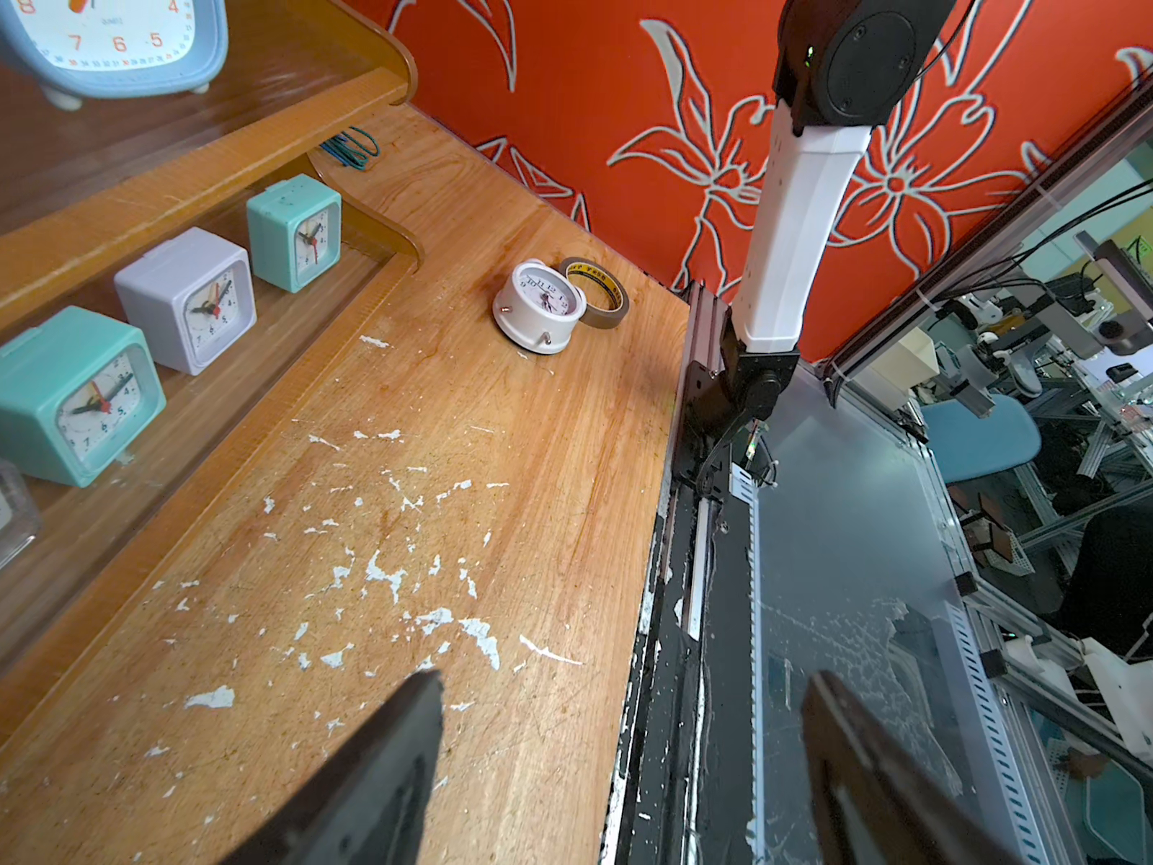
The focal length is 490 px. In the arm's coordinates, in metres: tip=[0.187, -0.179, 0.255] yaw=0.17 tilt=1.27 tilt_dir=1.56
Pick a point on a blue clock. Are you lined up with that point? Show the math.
Blue clock: pixel (98, 49)
Going straight down, the gripper lands at: (385, 823)
Error right in the image: about -0.219 m
Error up in the image: about 0.221 m
Image right, in the arm's axes = (cos(yaw), sin(yaw)) = (cos(0.17), sin(0.17)) = (0.986, 0.169)
Image up, in the arm's axes = (-sin(yaw), cos(yaw)) = (-0.169, 0.986)
Move = error right * image right + error up * image up = -0.219 * (0.986, 0.169) + 0.221 * (-0.169, 0.986) = (-0.253, 0.181) m
Target = tip + move = (0.187, -0.179) + (-0.253, 0.181) = (-0.066, 0.002) m
Distance to move = sqrt((-0.253)^2 + 0.181^2) = 0.311 m
Lined up (within 0.02 m)? 0.311 >= 0.02, so no
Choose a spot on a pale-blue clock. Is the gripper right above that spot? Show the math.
Pale-blue clock: pixel (295, 211)
Going straight down, the gripper lands at: (385, 823)
Error right in the image: about -0.169 m
Error up in the image: about 0.300 m
Image right, in the arm's axes = (cos(yaw), sin(yaw)) = (cos(0.17), sin(0.17)) = (0.986, 0.169)
Image up, in the arm's axes = (-sin(yaw), cos(yaw)) = (-0.169, 0.986)
Move = error right * image right + error up * image up = -0.169 * (0.986, 0.169) + 0.300 * (-0.169, 0.986) = (-0.217, 0.267) m
Target = tip + move = (0.187, -0.179) + (-0.217, 0.267) = (-0.030, 0.088) m
Distance to move = sqrt((-0.217)^2 + 0.267^2) = 0.344 m
Lined up (within 0.02 m)? 0.344 >= 0.02, so no
